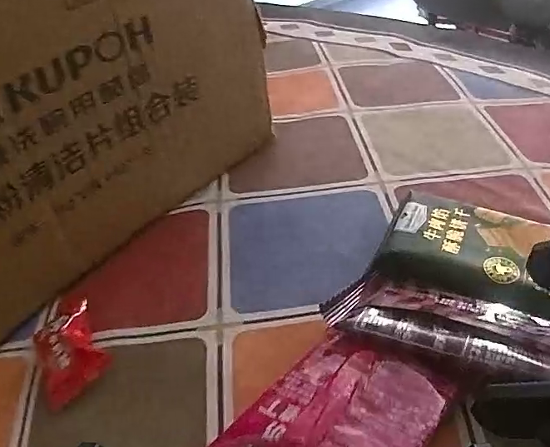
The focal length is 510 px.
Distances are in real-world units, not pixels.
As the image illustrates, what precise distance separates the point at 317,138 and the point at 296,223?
0.241 feet

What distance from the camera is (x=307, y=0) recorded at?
249.3 centimetres

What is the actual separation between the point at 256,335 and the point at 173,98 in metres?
0.11

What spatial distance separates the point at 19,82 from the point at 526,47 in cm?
36.3

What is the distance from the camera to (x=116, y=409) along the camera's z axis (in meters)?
0.16

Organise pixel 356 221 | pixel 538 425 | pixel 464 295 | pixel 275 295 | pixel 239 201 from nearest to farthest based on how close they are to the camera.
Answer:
pixel 538 425
pixel 464 295
pixel 275 295
pixel 356 221
pixel 239 201

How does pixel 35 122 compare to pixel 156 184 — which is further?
pixel 156 184

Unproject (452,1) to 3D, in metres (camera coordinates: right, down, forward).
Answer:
(0.492, -0.654, 1.311)

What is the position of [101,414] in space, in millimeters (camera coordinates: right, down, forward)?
(-61, 64, 161)

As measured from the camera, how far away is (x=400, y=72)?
338 mm

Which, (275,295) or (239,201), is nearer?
(275,295)

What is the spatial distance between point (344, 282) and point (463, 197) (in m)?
0.07

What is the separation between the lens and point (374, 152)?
0.856 ft

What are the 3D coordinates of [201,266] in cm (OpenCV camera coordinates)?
(-3.0, 1.8, 21.2)

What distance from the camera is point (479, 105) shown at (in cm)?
29.1

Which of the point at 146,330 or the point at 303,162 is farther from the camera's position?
the point at 303,162

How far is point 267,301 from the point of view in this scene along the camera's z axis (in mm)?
190

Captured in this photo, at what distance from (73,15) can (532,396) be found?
7.39 inches

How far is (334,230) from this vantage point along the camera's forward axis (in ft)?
0.71

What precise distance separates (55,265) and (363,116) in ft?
0.61

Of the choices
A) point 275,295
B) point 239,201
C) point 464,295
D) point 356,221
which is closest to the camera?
point 464,295

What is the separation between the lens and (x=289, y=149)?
0.27 m

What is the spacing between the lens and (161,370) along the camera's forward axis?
172 mm
